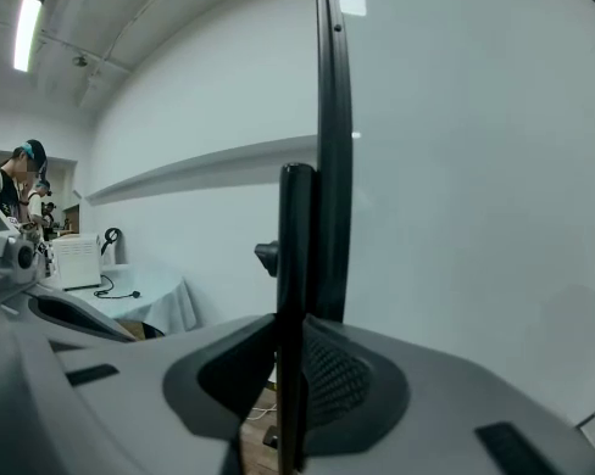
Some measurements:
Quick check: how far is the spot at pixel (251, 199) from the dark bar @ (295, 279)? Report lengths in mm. 857 millimetres.
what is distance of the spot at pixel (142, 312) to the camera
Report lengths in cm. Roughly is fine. 61 centimetres.
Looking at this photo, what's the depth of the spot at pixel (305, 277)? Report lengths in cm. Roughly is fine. 10 centimetres.
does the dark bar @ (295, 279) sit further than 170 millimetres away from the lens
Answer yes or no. No.
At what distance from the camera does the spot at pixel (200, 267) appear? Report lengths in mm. 1067 millimetres.
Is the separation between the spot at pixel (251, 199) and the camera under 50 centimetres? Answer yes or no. No.
